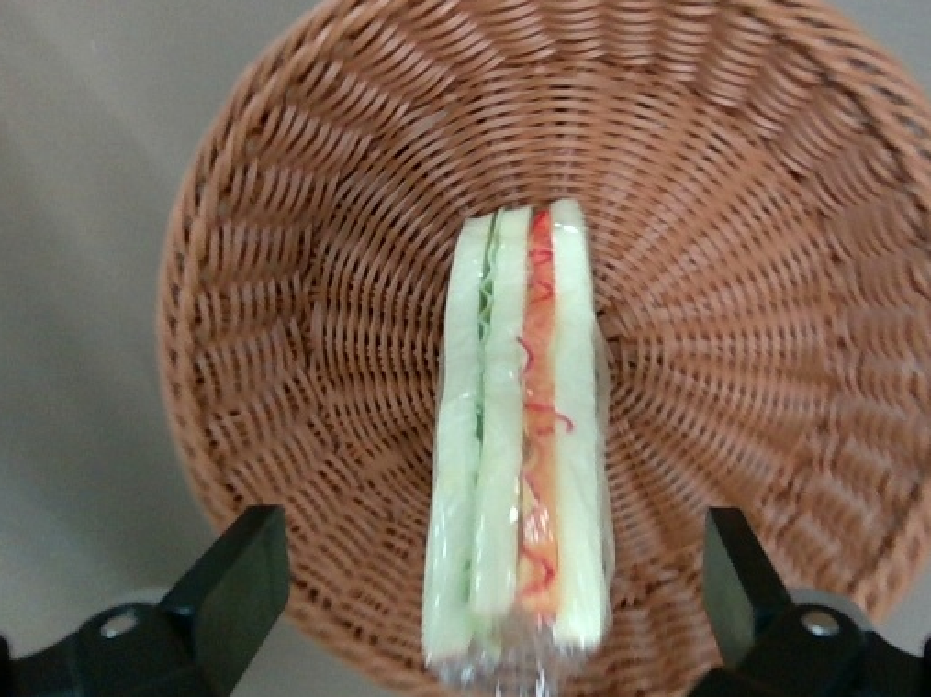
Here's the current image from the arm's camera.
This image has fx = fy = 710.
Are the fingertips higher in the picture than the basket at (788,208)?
No.
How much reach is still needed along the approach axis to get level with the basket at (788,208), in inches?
4.8 in.
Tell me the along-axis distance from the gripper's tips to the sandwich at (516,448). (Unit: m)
Still 0.046 m.
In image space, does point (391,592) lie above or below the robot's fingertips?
In the image, point (391,592) is below the robot's fingertips.
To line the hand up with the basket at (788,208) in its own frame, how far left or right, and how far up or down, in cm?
Move 10.3 cm to the right and 6.5 cm up.
